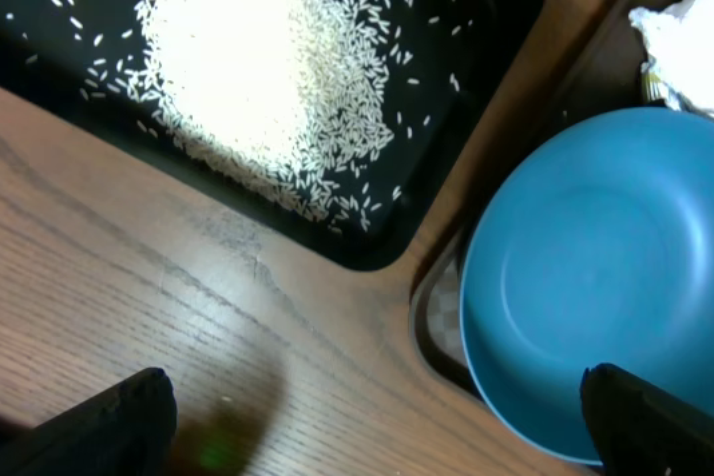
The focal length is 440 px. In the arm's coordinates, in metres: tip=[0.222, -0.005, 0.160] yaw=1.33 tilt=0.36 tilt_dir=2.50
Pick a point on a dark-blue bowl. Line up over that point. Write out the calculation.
Dark-blue bowl: at (631, 266)
Where the gripper would land: (332, 263)
Offset right in the picture ~ 0.196 m
Offset up in the picture ~ -0.007 m
Picture right, in the arm's axes = (cos(yaw), sin(yaw)) = (cos(1.33), sin(1.33)) = (0.238, 0.971)
Picture up, in the arm's axes = (-sin(yaw), cos(yaw)) = (-0.971, 0.238)
Move = offset right * picture right + offset up * picture up = 0.196 * (0.238, 0.971) + (-0.007) * (-0.971, 0.238) = (0.053, 0.189) m
Goal = tip + move = (0.222, -0.005) + (0.053, 0.189) = (0.275, 0.184) m
Length of the move = sqrt(0.053**2 + 0.189**2) = 0.196 m
Lined up before moving (within 0.02 m)? 0.196 >= 0.02, so no
